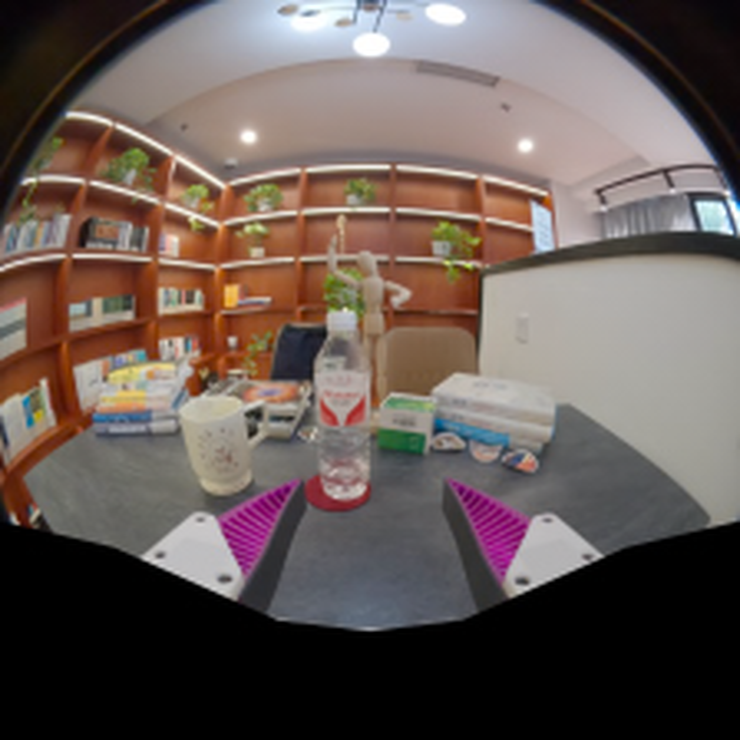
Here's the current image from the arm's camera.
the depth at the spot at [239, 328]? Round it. 2.5 m.
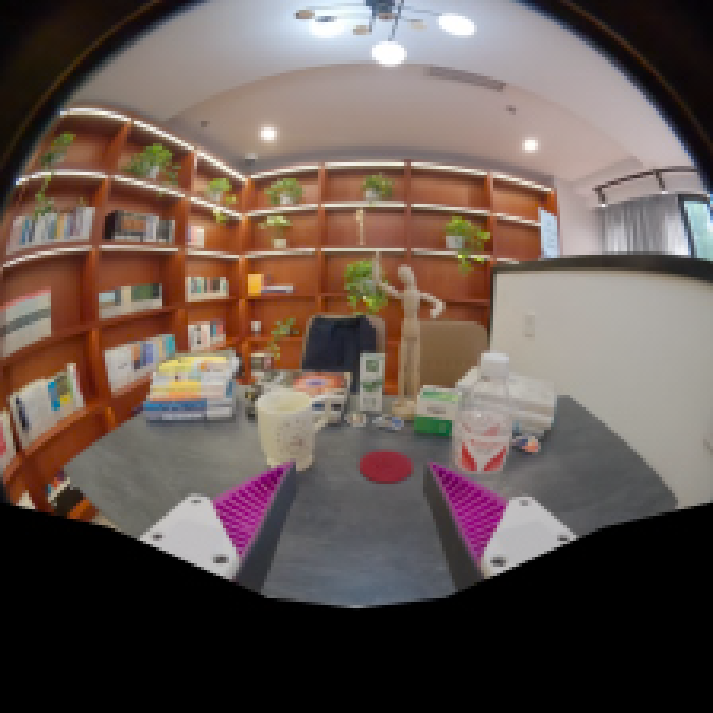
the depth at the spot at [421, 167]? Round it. 2.0 m.
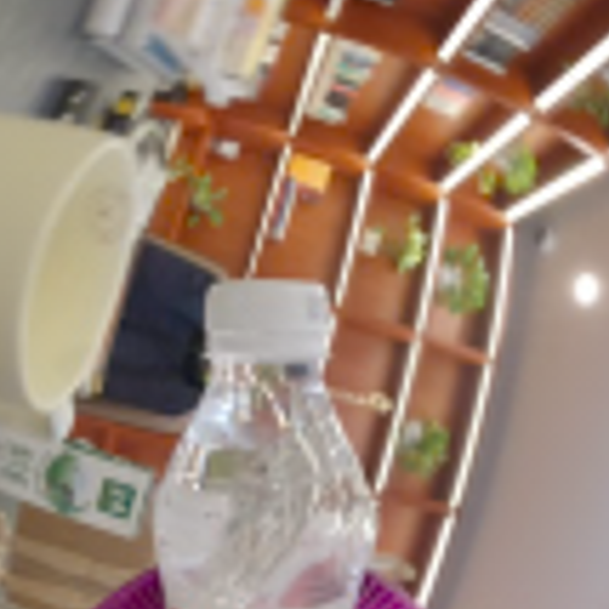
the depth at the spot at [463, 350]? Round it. 2.4 m.
